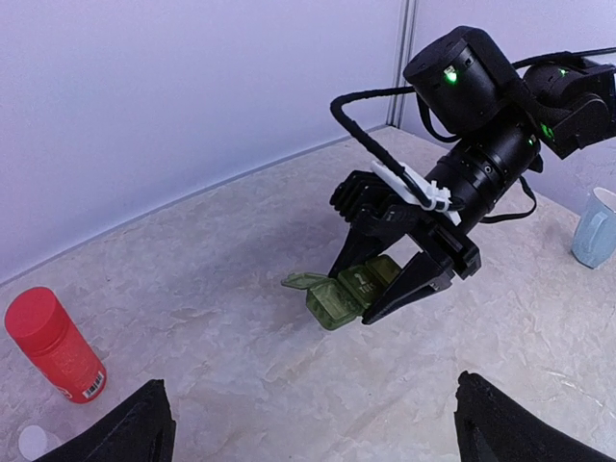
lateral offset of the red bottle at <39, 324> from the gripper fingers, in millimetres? 194 to the left
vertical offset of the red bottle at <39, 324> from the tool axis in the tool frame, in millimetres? 54 down
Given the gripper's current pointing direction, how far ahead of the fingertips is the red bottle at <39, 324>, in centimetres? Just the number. 7.5
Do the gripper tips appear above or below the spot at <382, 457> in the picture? above
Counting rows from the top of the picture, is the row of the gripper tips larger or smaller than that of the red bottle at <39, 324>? larger
